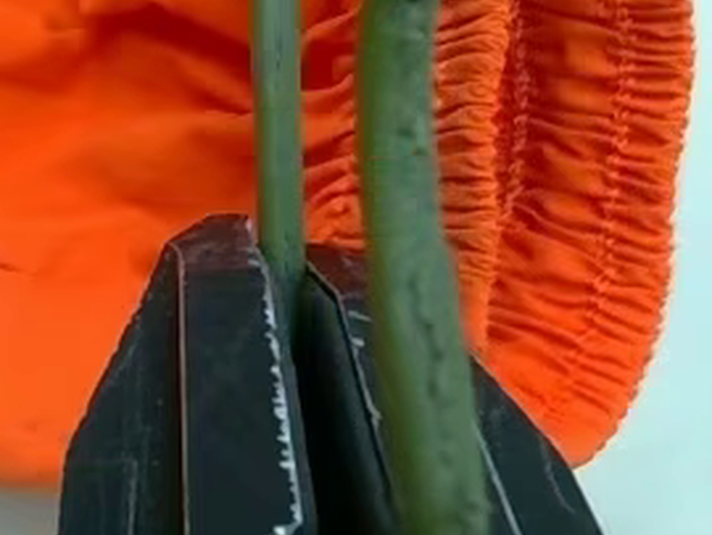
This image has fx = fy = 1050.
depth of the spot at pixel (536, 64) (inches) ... 4.7
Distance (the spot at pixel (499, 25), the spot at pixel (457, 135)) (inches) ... 0.5
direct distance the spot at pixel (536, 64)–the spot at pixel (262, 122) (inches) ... 1.7
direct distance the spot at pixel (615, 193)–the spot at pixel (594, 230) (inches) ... 0.2
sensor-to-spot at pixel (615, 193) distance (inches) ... 4.7
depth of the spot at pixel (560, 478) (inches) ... 2.6
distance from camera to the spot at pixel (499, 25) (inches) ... 4.4
